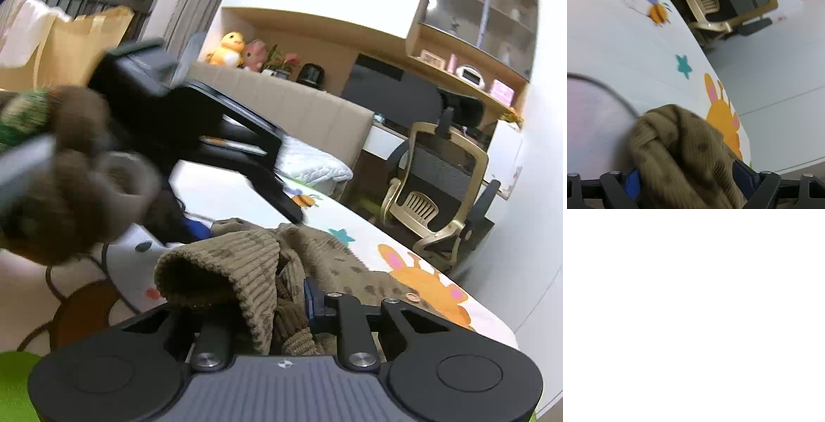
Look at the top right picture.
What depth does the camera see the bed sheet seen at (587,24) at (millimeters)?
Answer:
About 160 millimeters.
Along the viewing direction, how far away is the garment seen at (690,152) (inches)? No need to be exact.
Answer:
6 inches, roughly.
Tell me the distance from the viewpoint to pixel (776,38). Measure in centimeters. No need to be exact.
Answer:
Approximately 132 centimeters.
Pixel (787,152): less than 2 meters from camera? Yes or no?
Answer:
Yes
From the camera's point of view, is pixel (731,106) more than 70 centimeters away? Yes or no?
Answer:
No
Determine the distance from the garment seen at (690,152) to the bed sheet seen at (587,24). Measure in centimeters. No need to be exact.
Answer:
Roughly 16 centimeters.
